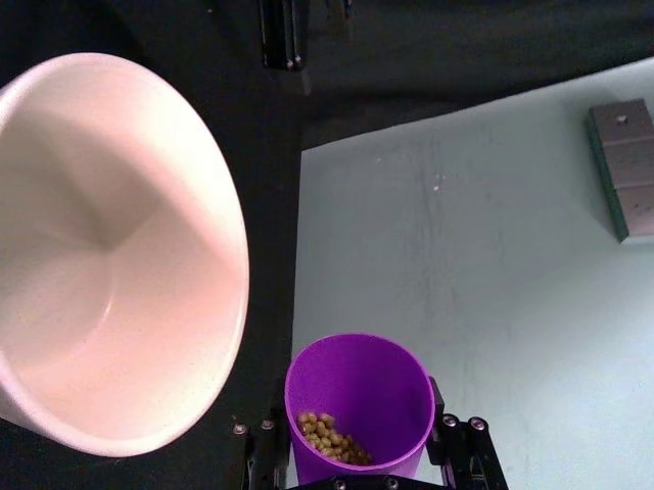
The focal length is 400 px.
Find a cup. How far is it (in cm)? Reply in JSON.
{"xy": [124, 247], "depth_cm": 20.2}
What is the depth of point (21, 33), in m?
0.185
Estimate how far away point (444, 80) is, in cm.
76.6
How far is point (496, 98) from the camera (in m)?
0.751
